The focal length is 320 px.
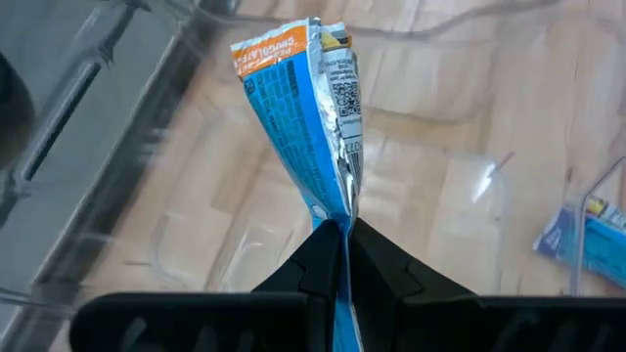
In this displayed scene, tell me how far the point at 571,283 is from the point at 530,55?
0.518 feet

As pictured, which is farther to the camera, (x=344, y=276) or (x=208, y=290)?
(x=208, y=290)

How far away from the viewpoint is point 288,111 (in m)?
0.09

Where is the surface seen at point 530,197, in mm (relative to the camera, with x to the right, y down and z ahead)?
(134, 11, 196)

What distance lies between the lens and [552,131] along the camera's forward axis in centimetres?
20.7

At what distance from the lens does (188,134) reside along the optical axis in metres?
0.27

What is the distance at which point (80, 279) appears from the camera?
23.7 cm

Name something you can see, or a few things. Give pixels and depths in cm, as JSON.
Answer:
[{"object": "blue-and-white granola bar", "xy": [304, 116], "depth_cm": 9.0}]

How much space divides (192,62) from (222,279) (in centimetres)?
19.6

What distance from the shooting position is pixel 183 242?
23.1 cm

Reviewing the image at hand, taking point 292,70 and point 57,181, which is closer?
point 292,70

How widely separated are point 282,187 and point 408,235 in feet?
0.31

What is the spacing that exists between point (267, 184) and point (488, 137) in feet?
0.52

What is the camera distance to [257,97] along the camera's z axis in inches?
3.60

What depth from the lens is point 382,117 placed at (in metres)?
0.23

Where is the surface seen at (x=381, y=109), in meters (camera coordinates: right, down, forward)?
(0.050, -0.053, 0.236)

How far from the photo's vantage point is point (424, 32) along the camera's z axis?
0.829 ft

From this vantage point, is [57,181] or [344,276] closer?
[344,276]
